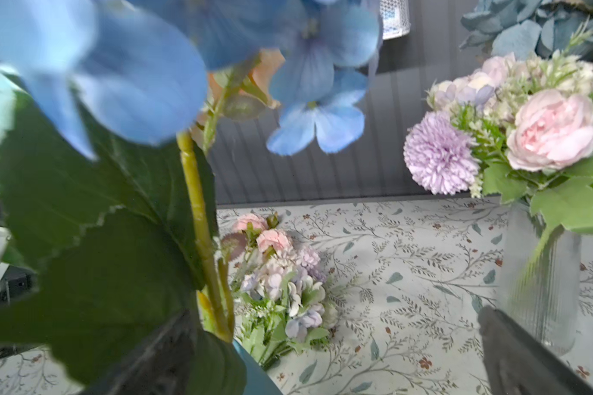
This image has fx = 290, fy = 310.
What depth would a depth sensor at the camera report for the vase at 540,275?
A. 53.2 centimeters
B. 31.5 centimeters
C. 90.0 centimeters
D. 152.2 centimeters
B
How far must I translate sideways so my jaws align with the big green leaf at 569,203?
A. left 16.8 centimeters
B. right 16.8 centimeters
B
How far does the hand need to go straight ahead to be even with the big green leaf at 569,203?
A. 15.4 centimeters
B. 30.3 centimeters
C. 21.6 centimeters
D. 11.0 centimeters
D
How far do I need to slide sideways to line up with the vase at 540,275?
A. left 22.2 centimeters
B. right 22.2 centimeters
B
